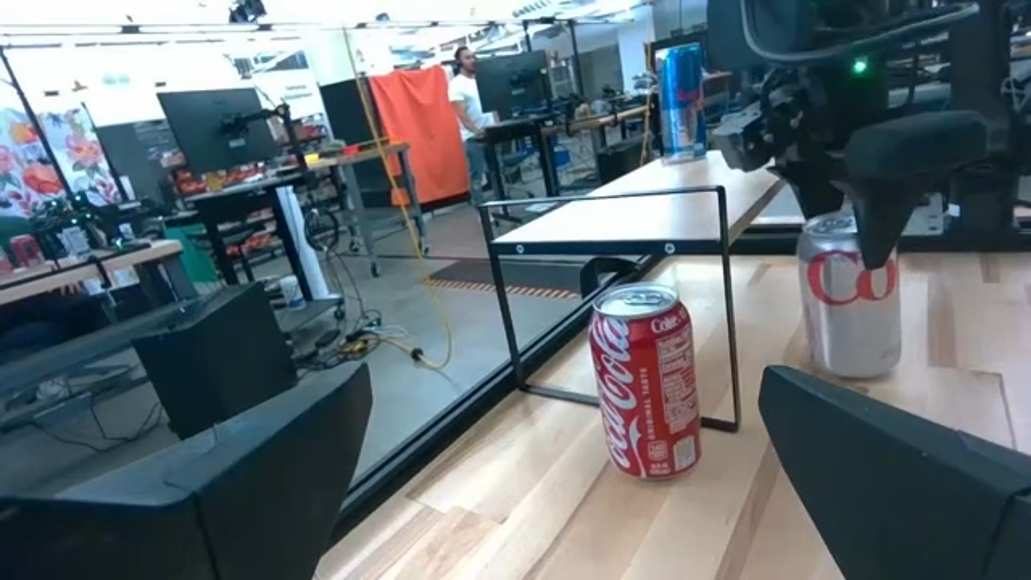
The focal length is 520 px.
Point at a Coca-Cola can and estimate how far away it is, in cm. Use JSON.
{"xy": [641, 343], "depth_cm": 31.0}
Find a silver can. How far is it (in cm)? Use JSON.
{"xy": [849, 295], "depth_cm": 38.1}
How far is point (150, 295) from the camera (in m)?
2.627
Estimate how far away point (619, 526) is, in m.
0.321
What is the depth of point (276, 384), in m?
2.516
